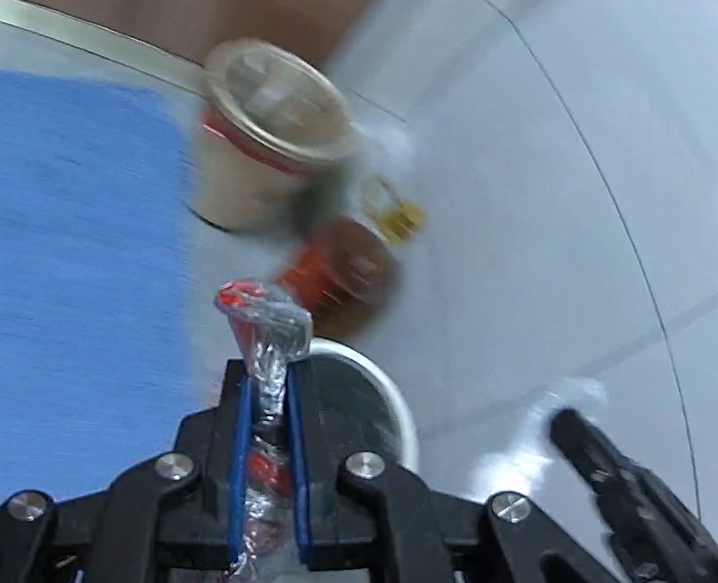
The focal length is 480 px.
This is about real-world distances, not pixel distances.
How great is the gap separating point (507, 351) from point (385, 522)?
0.537 m

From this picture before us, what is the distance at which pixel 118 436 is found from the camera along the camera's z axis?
214 mm

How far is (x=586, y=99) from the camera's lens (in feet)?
1.792

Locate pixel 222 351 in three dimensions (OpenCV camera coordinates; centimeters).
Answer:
(-23.1, 10.5, 79.3)

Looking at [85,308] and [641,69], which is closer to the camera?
[85,308]

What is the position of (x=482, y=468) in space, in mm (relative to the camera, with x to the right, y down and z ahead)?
(156, 214, 542)

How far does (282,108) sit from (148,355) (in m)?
0.730

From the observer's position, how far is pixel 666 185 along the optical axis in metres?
0.430

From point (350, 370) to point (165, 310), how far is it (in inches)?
14.94

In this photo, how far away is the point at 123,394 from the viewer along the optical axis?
22.5 centimetres

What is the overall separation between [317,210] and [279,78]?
11.19 inches

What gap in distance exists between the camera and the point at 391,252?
831 millimetres

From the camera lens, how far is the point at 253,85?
0.808 m

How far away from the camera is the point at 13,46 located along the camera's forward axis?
75.0cm

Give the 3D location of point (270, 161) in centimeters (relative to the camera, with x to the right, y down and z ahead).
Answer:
(-13.6, -20.4, 72.5)

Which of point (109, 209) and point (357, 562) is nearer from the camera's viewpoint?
point (357, 562)

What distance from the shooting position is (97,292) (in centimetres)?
23.9

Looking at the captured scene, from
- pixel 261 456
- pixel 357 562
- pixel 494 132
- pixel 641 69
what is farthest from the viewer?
pixel 494 132

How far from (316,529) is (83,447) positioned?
18.6 cm

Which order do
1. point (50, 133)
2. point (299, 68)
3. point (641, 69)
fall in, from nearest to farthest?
point (50, 133), point (641, 69), point (299, 68)

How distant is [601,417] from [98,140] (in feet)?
1.685

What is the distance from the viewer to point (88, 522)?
0.210 ft

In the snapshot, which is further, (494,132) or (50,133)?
(494,132)
